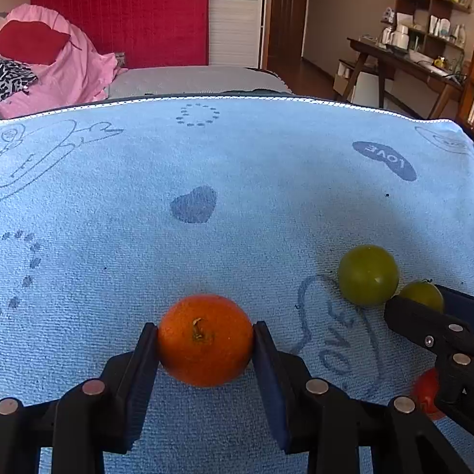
**Question:** In a left-right flipped copy of this picture, which side would the orange at (204, 335) be on relative to the small red tomato at (427, 386), right or left?
(A) left (B) right
**Answer:** B

**Question:** If the orange at (204, 335) and the small red tomato at (427, 386) were accidentally swapped, on which side of the orange at (204, 335) would the small red tomato at (427, 386) then be, right or left?
(A) left (B) right
**Answer:** A

